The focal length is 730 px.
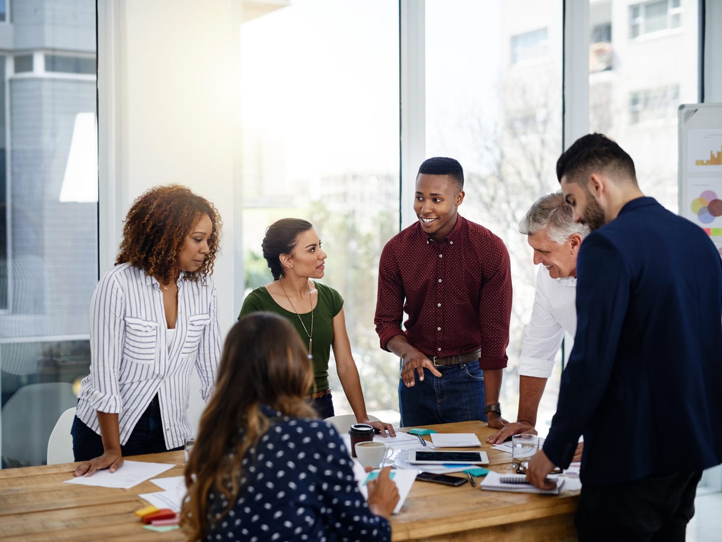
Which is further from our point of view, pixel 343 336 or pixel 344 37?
pixel 344 37

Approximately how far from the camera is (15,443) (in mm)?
3410

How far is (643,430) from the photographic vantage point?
1749mm

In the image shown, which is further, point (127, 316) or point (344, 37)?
point (344, 37)

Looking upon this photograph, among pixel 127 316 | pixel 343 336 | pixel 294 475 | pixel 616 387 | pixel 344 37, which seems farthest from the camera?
pixel 344 37

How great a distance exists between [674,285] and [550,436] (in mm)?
482

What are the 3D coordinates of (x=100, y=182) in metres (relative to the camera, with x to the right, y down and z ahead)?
(-1.26, -0.42, 3.50)

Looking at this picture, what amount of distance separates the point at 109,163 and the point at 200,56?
0.67 metres

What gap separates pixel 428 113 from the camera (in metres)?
4.25

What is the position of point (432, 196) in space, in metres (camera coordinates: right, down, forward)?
(0.31, -0.33, 3.23)

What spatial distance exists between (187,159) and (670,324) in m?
2.43

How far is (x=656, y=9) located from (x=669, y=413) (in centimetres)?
379

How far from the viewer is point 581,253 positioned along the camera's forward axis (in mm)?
1801

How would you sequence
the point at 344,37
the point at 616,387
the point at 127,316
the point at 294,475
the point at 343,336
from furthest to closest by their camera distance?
the point at 344,37 → the point at 343,336 → the point at 127,316 → the point at 616,387 → the point at 294,475

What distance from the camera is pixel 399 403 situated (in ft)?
11.4

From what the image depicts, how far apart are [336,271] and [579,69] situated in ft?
6.49

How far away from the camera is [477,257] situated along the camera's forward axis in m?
3.28

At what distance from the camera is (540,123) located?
15.0 ft

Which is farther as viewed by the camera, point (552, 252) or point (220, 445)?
point (552, 252)

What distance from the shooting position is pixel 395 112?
166 inches

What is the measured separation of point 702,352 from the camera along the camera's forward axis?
1814 millimetres

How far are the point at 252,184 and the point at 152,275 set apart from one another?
1501 millimetres

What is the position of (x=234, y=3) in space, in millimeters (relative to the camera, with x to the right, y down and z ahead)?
(-627, -1324, 3611)
